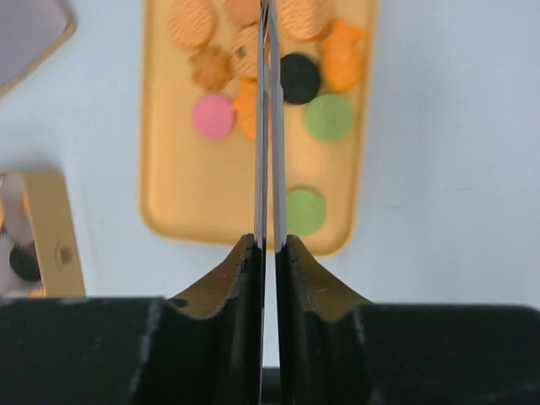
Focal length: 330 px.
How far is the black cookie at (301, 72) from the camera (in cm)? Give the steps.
Actual size ≈ 4.4 cm
Opposite edges: (301, 53), (301, 104)
Apparent size = 104 − 53 = 51 px
Distance = focal length × actual size / apparent size = 330 × 4.4 / 51 = 28.5 cm
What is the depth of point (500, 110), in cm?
27.9
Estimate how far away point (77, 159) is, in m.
0.366
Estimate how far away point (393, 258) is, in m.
0.311
